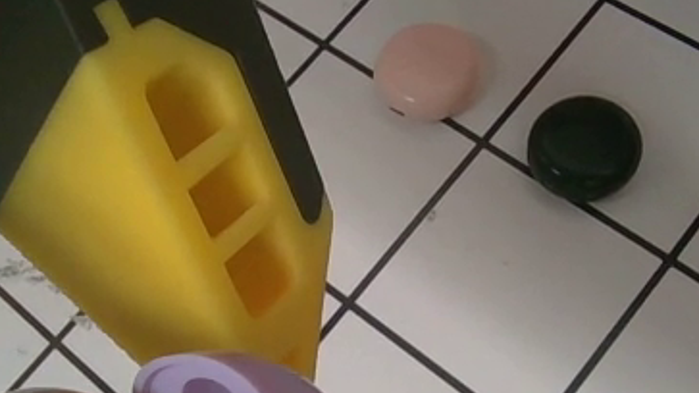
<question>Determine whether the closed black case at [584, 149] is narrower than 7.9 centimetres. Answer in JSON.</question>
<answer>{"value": true}</answer>
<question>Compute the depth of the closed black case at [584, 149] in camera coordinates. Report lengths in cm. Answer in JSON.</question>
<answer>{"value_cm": 32.9}</answer>
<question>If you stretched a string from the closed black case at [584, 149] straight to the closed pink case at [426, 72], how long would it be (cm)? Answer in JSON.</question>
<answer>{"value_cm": 8.1}</answer>
